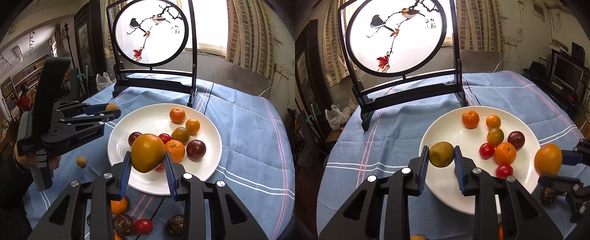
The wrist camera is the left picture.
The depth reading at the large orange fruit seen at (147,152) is 0.10 m.
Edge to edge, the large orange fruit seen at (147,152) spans 0.03 m.
